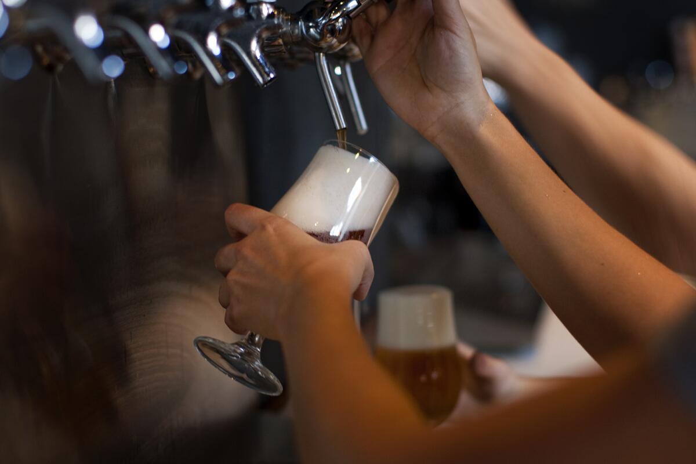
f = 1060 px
Would you mind estimating how wide the amber beer in glass seen at (x=421, y=345) is?
Options: 3.0 in | 4.3 in | 2.1 in
=> 3.0 in
Find the true width of the second beer glass seen at (x=325, y=218).
Options: 1.4 in | 0.7 in | 2.9 in
=> 2.9 in
size check: the glass foot base seen at (x=239, y=363) or the second beer glass seen at (x=325, y=218), which wins?
Options: the second beer glass | the glass foot base
=> the second beer glass
Seen from the camera, which is farther off, the amber beer in glass seen at (x=421, y=345) or the second beer glass seen at (x=325, y=218)?
Options: the amber beer in glass | the second beer glass
=> the amber beer in glass
What distance separates the glass foot base seen at (x=239, y=363) from the camera?
Options: 16.2 in | 29.7 in
=> 29.7 in
